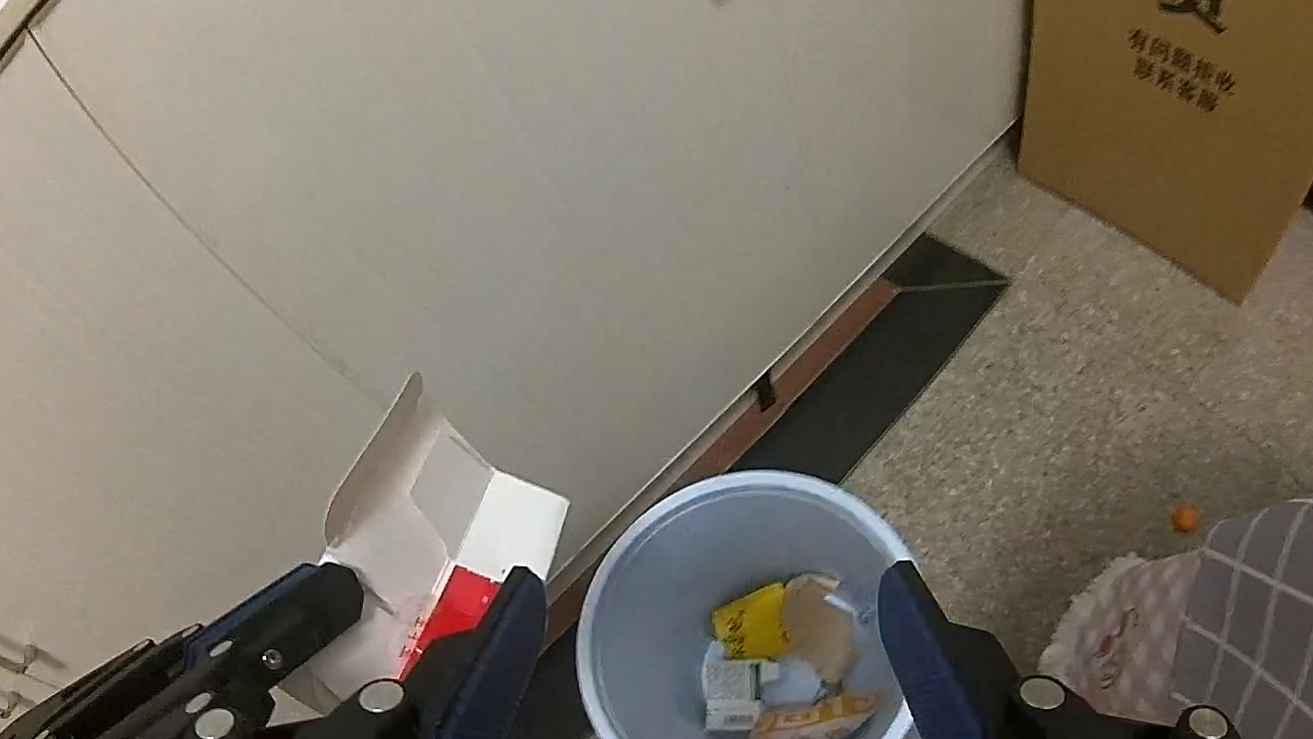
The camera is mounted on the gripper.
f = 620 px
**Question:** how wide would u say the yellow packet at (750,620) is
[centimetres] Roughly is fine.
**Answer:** roughly 7 cm

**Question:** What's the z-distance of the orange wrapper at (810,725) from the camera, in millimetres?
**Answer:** roughly 517 mm

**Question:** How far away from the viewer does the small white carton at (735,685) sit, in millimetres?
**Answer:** roughly 562 mm

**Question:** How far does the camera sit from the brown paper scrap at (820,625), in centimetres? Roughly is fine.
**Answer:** roughly 56 cm

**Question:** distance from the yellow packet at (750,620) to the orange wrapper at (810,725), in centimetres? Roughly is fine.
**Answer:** roughly 12 cm

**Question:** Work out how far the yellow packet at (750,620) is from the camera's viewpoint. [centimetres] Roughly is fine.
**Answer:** roughly 58 cm

